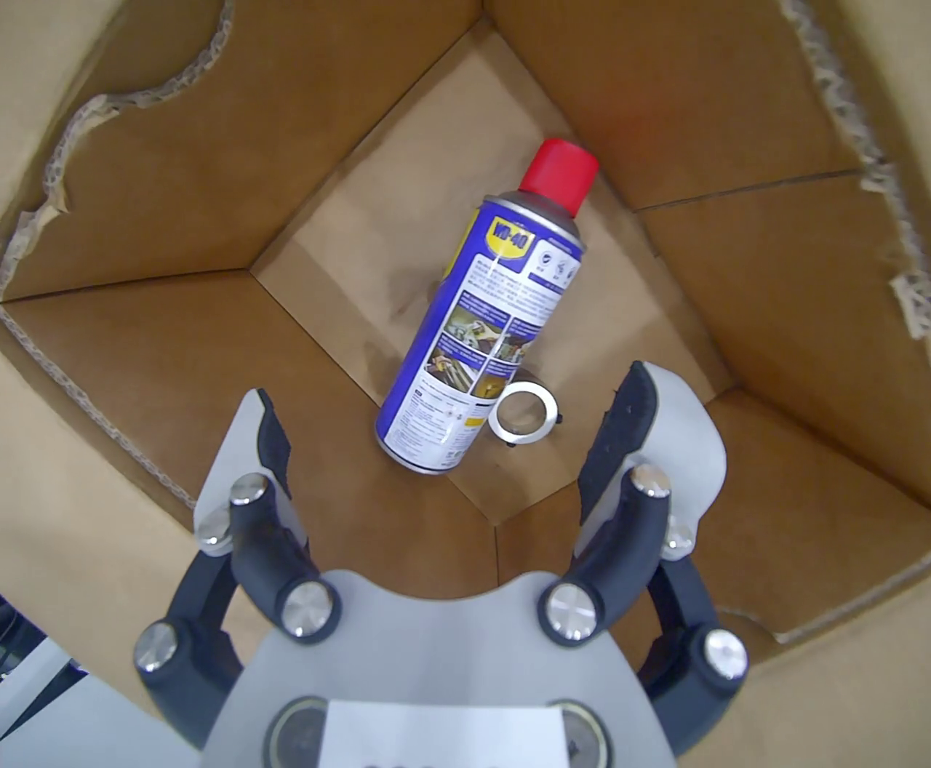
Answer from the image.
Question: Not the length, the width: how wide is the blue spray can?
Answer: roughly 6.0 cm

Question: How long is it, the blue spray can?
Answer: About 19.6 cm.

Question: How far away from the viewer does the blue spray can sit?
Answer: I'd estimate 17.8 cm.

